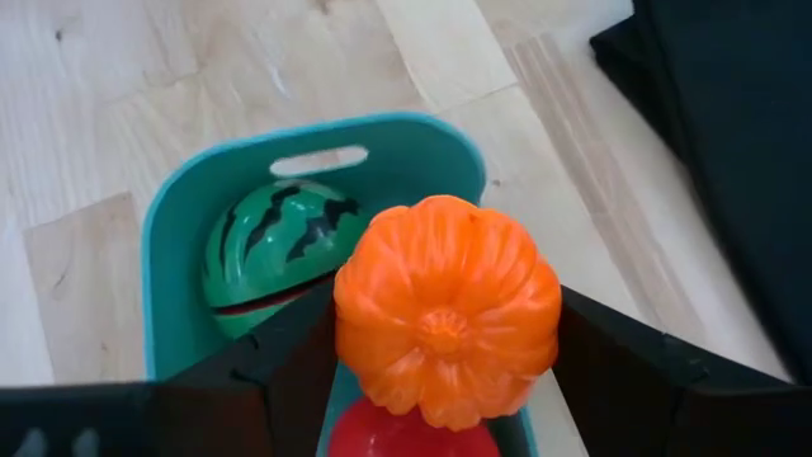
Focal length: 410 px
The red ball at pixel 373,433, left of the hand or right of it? left
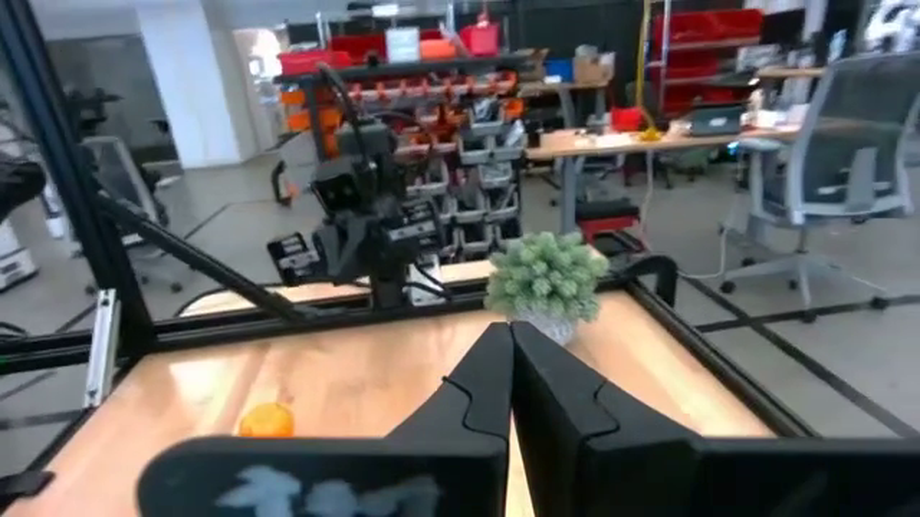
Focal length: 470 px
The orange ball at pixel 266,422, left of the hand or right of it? left
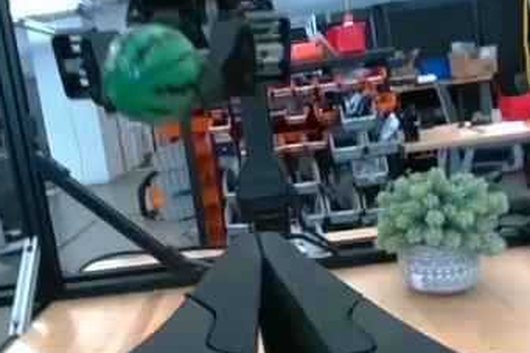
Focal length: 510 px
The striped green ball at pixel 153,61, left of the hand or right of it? left
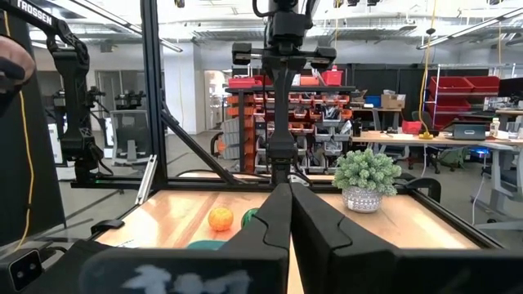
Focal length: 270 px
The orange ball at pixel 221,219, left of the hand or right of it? left
